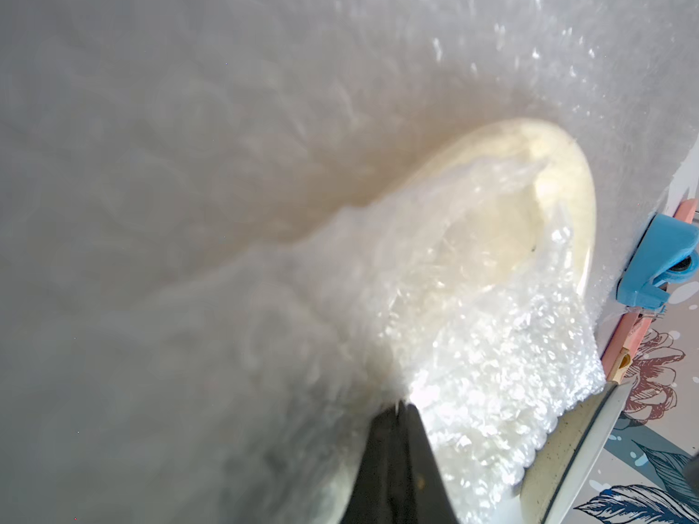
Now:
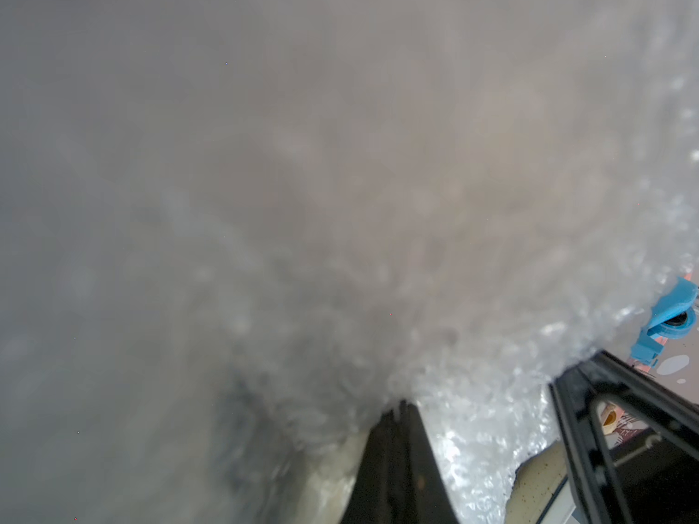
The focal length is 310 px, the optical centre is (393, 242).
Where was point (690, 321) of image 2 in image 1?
[694, 263]
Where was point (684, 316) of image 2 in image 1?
[688, 260]
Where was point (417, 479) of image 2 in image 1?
on the gripper
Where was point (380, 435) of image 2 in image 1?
on the gripper
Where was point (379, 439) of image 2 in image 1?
on the gripper
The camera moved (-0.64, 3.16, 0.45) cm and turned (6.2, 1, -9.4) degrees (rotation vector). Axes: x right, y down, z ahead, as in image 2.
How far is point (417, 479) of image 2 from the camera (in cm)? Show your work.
Same point in image 1: it moves with the camera, so can't triangulate
Estimated depth ≈ 6.6 cm
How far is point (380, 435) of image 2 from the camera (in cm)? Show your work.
Same point in image 1: it moves with the camera, so can't triangulate
Estimated depth ≈ 7.9 cm
